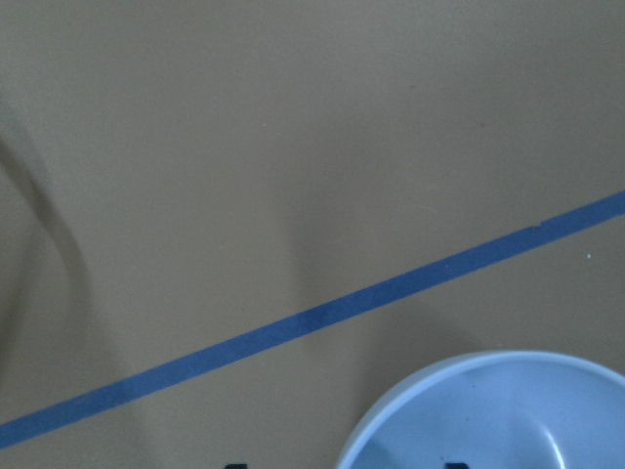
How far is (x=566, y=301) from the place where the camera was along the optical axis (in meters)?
0.206

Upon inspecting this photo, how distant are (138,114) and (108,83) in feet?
0.062

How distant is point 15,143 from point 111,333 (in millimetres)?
93

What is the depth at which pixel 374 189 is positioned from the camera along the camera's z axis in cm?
20.3

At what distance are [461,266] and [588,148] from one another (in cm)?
8.0

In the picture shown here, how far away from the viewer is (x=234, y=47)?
0.202m

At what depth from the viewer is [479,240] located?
204 mm

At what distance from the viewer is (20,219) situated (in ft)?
0.643

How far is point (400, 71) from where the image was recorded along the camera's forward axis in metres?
0.204

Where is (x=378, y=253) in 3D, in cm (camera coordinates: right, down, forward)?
(2.9, 0.8, 20.2)

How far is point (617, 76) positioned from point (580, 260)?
87 millimetres

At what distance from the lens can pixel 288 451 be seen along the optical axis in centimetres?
19.9

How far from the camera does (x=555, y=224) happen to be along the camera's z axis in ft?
0.677

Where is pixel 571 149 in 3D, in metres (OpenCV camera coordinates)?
(0.119, -0.040, 0.207)

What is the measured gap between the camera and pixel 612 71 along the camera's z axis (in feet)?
0.684

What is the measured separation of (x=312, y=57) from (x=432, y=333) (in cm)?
13.5

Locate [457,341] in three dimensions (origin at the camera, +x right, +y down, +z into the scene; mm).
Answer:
(65, 47, 203)

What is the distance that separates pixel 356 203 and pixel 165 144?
8.8 centimetres
